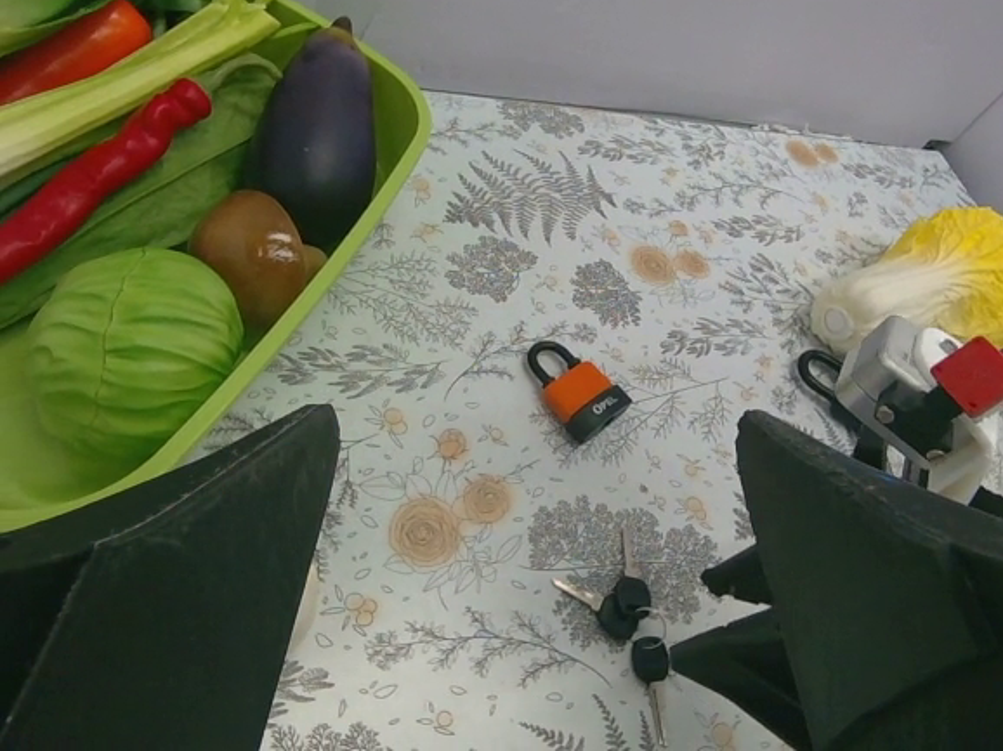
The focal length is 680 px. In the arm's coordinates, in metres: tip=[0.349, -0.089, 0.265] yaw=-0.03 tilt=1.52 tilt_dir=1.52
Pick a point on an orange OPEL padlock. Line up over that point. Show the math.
Orange OPEL padlock: at (583, 399)
Where the gripper would land: (364, 653)
Gap right in the image ≈ 0.109 m
Gap up in the image ≈ 0.153 m
Image right, in the arm's axes = (cos(yaw), sin(yaw)) = (cos(-0.03), sin(-0.03)) = (1.000, -0.030)
Image up, in the arm's axes = (-sin(yaw), cos(yaw)) = (0.030, 1.000)
Move = gap right × image right + gap up × image up = 0.109 × (1.000, -0.030) + 0.153 × (0.030, 1.000) = (0.114, 0.150) m
Goal = tip + move = (0.349, -0.089) + (0.114, 0.150) = (0.463, 0.061) m
Distance to move = √(0.114² + 0.150²) = 0.188 m
Lined up before the move (within 0.02 m)? 0.188 ≥ 0.02, so no
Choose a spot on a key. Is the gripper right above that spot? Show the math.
Key: at (649, 651)
Where the gripper would land: (364, 653)
Gap right in the image ≈ 0.156 m
Gap up in the image ≈ 0.013 m
Image right, in the arm's axes = (cos(yaw), sin(yaw)) = (cos(-0.03), sin(-0.03)) = (1.000, -0.030)
Image up, in the arm's axes = (-sin(yaw), cos(yaw)) = (0.030, 1.000)
Move = gap right × image right + gap up × image up = 0.156 × (1.000, -0.030) + 0.013 × (0.030, 1.000) = (0.156, 0.008) m
Goal = tip + move = (0.349, -0.089) + (0.156, 0.008) = (0.505, -0.081) m
Distance to move = √(0.156² + 0.008²) = 0.156 m
Lined up (within 0.02 m)? 0.156 ≥ 0.02, so no
